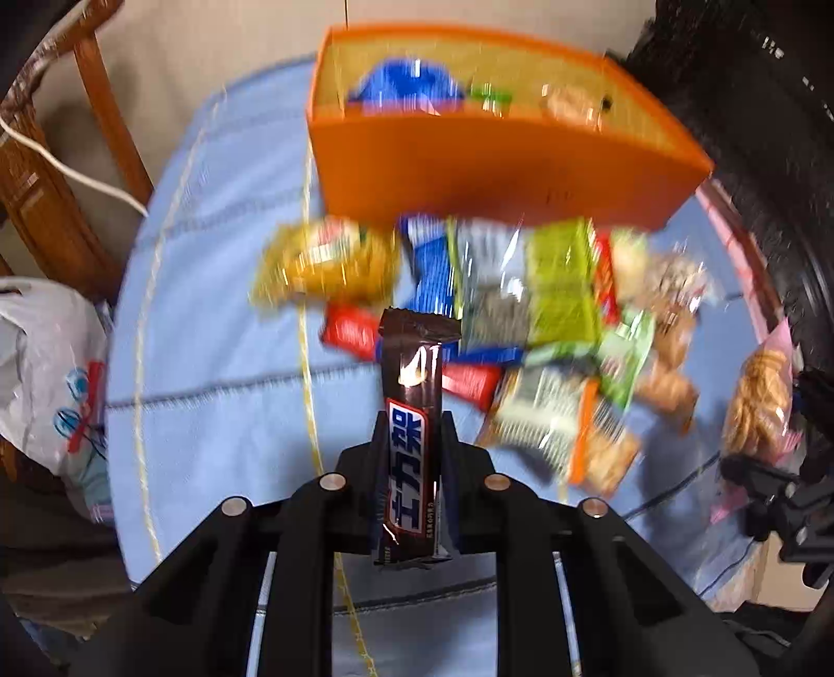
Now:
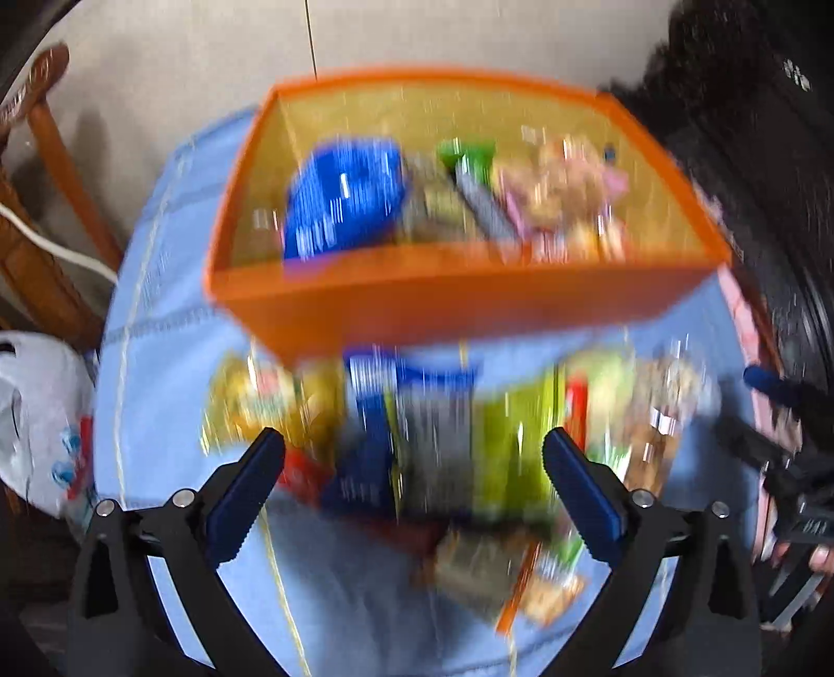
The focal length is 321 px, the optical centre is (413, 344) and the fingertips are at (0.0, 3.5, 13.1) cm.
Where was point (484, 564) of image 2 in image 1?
[547, 395]
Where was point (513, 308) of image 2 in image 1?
[545, 176]
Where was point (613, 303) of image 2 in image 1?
[622, 196]
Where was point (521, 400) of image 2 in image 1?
[562, 238]
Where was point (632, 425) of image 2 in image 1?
[651, 300]
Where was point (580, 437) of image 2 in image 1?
[612, 286]
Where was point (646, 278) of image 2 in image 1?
[643, 166]
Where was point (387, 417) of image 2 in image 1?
[448, 254]
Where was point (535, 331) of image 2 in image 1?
[557, 217]
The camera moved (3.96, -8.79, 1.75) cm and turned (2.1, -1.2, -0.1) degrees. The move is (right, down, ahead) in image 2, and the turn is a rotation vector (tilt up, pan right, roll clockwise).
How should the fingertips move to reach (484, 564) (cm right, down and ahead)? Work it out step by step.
Same point in image 1: (547, 395)
Lens distortion: too large to triangulate
Estimated depth: about 14.9 cm
Right of the camera: about 4.1 cm
Down from the camera: about 12.6 cm
Offset = (right, down, depth) - fingertips = (4.1, 12.6, 14.9) - (0.0, 3.5, 13.1) = (4.1, 9.1, 1.8) cm
Would the fingertips close on that exact spot? no
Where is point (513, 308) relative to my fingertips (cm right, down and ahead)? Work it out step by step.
Same point in image 1: (545, 176)
Lens distortion: too large to triangulate
Estimated depth: about 17.4 cm
Right of the camera: about 5.6 cm
Down from the camera: about -2.0 cm
Offset = (right, down, depth) - fingertips = (5.6, -2.0, 17.4) - (0.0, 3.5, 13.1) = (5.6, -5.5, 4.3) cm
Would the fingertips close on that exact spot? no
